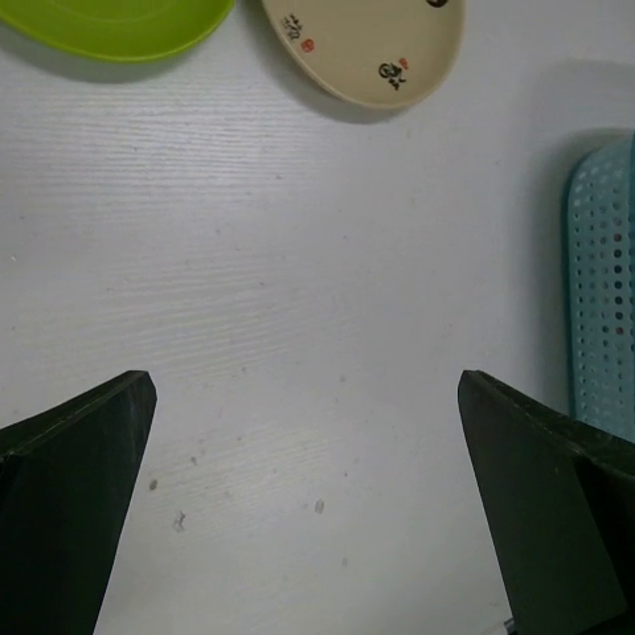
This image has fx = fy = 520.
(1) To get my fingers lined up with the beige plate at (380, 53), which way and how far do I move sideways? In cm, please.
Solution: right by 4.3 cm
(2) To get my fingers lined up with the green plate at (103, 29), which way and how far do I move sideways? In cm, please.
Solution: left by 9.9 cm
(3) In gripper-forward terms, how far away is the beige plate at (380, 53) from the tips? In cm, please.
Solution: 25.9 cm
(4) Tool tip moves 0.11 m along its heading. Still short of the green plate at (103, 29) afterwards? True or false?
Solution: true
